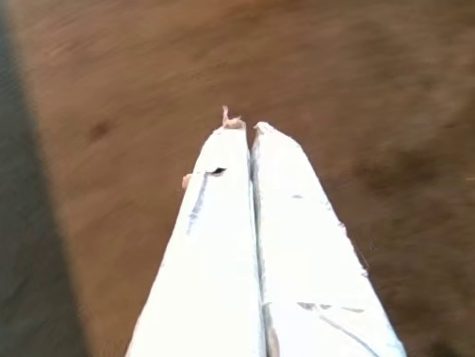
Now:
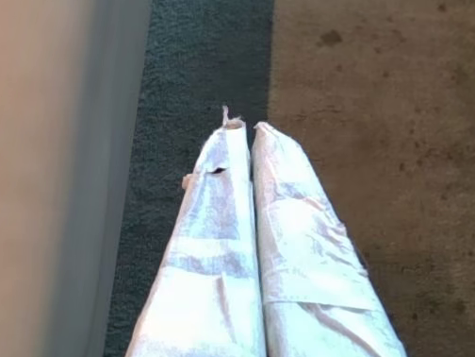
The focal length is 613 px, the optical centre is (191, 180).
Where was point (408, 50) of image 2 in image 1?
[180, 113]
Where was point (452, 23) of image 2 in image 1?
[214, 68]
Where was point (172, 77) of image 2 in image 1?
out of view
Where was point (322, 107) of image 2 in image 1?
[115, 204]
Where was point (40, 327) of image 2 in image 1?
out of view
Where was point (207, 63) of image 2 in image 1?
out of view
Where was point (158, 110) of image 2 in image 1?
out of view
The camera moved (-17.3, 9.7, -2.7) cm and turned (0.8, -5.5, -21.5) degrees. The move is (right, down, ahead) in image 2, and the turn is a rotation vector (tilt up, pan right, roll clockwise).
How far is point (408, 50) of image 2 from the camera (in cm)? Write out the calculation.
Same point in image 1: (180, 113)
Lens distortion: small
With the camera's turn undone = (180, 113) rotated by (-0.8, 5.5, 21.5) degrees = (261, 133)
Parallax in x = 261 - 408 = -147 px
Pixels from centre = 261 - 191 = 70 px
Depth = (focal length × move right - pixels from centre × move ahead) / parallax = (613 × (-17.3) - 70 × (-2.7)) / (-147) = (-10604.9 - (-189)) / (-147) = -10415.9 / (-147) = 70.9 cm
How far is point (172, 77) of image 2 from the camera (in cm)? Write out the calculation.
Same point in image 1: out of view, so can't triangulate
Estimated depth ≈ 69.7 cm
